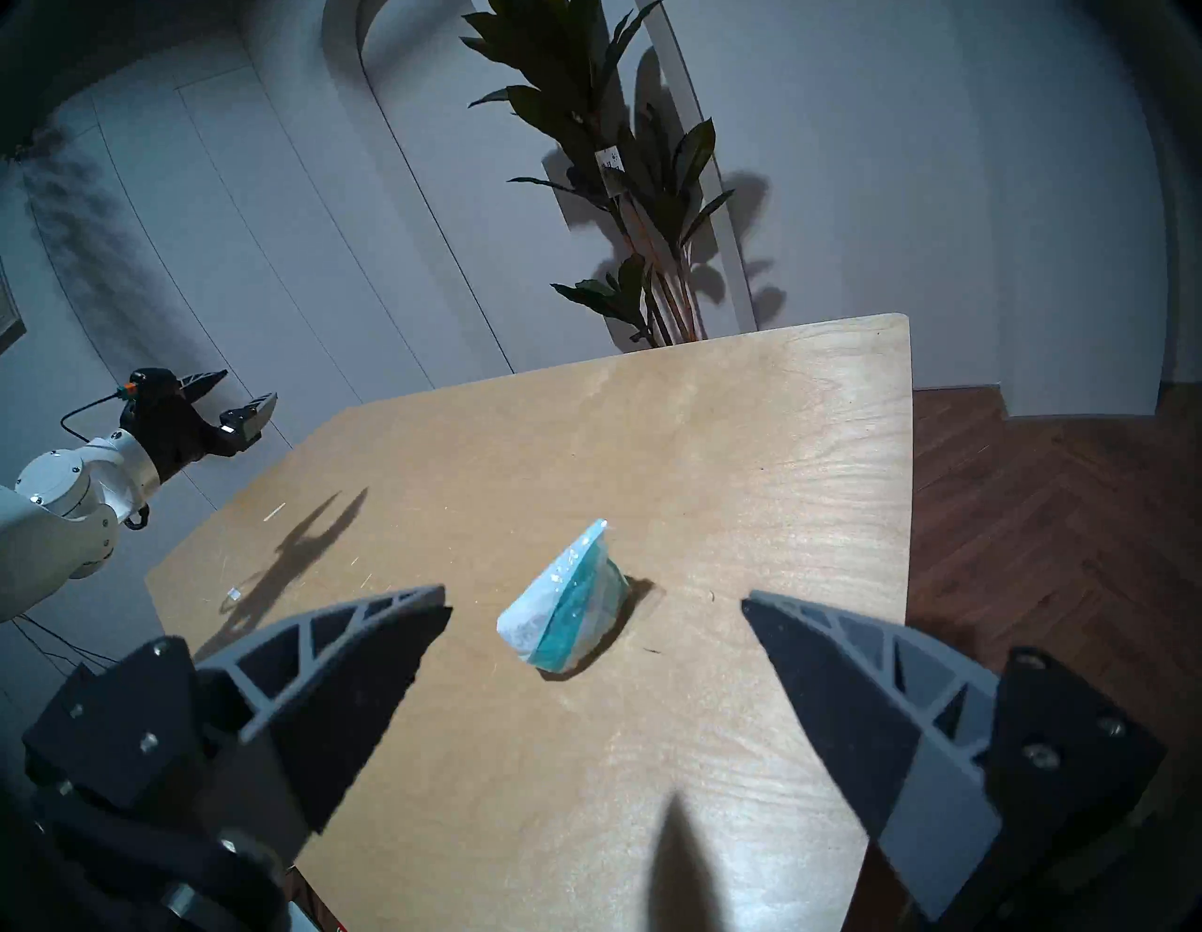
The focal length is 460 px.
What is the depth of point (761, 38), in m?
1.067
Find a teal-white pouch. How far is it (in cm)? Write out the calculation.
Position in the image: (565, 609)
Opposite edges: (520, 657), (613, 564)
Apparent size = sqrt((613 - 520)^2 + (657 - 564)^2) = 132 px
Actual size ≈ 7.1 cm
Distance from the camera = focal length * actual size / apparent size = 460 * 7.1 / 132 = 24.7 cm
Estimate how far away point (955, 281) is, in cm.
122.6
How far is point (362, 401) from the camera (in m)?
2.166
